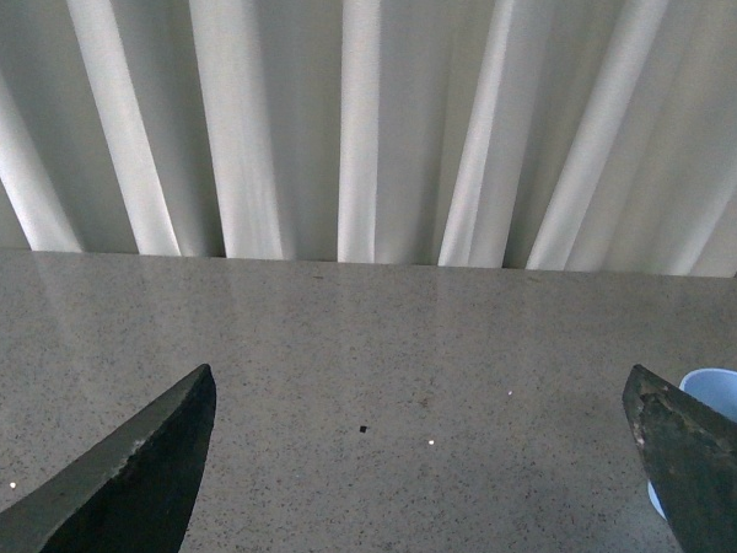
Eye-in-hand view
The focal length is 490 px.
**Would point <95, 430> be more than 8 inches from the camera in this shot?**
yes

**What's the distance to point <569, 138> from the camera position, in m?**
0.583 metres

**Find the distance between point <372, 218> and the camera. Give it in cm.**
62.7 centimetres

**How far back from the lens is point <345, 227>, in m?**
0.644 metres

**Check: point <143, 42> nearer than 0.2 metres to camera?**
no

